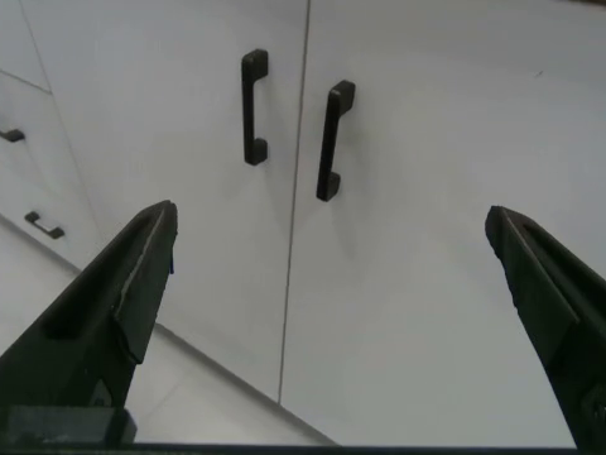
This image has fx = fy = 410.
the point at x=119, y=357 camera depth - 8.9 cm
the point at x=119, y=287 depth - 9.1 cm
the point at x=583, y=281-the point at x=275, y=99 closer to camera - the point at x=583, y=281
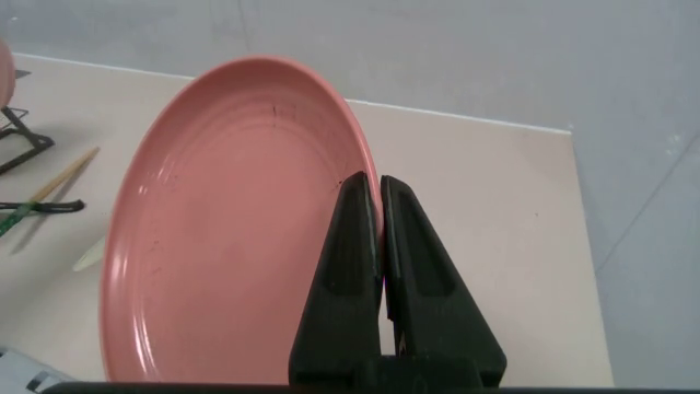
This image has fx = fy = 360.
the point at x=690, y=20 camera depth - 47.8 cm
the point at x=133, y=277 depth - 19.6 cm
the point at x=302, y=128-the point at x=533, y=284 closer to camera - the point at x=302, y=128
